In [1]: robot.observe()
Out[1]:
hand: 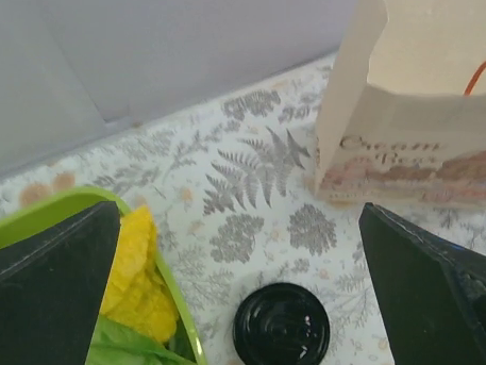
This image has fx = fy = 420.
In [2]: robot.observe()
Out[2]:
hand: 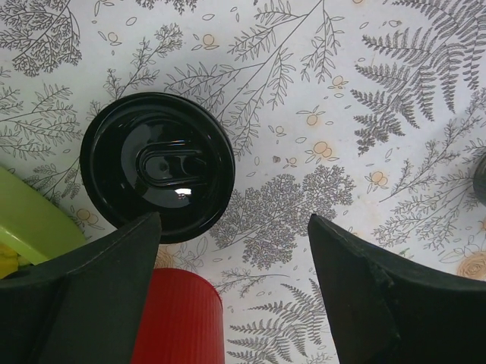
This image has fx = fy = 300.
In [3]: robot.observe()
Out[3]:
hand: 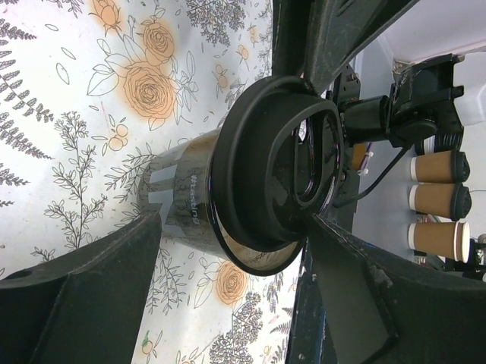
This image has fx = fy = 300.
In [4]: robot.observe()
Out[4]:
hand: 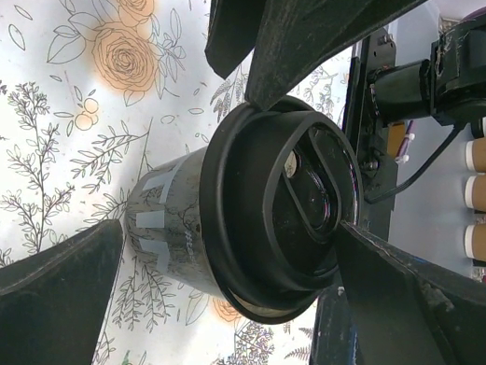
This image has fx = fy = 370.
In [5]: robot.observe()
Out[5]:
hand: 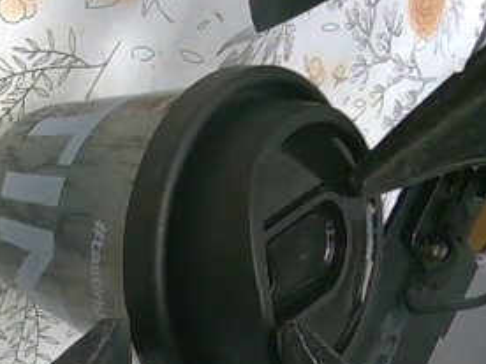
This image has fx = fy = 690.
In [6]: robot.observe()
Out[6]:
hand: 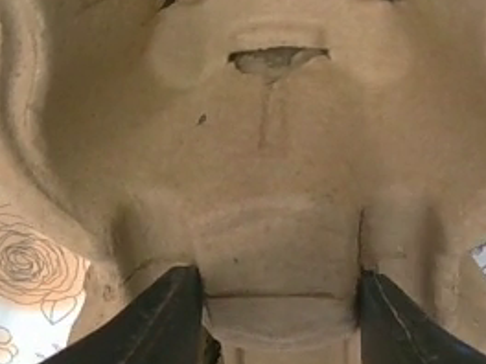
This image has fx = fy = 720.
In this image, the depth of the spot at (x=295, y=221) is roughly 0.133 m.
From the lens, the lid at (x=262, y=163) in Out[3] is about 0.115 m away.
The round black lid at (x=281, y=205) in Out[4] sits 0.136 m from the camera.
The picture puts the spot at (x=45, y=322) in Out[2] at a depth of 0.062 m.
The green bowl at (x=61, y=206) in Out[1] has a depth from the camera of 0.452 m.
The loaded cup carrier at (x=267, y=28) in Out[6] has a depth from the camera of 0.153 m.
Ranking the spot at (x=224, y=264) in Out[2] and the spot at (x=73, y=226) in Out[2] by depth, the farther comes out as the spot at (x=224, y=264) in Out[2].
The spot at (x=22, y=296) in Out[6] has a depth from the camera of 0.246 m.
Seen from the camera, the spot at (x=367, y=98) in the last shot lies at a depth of 0.146 m.
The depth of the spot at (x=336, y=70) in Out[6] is 0.152 m.
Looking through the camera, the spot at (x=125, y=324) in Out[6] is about 0.110 m away.
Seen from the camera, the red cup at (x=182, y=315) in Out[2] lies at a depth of 0.229 m.
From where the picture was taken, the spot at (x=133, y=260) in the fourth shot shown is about 0.209 m away.
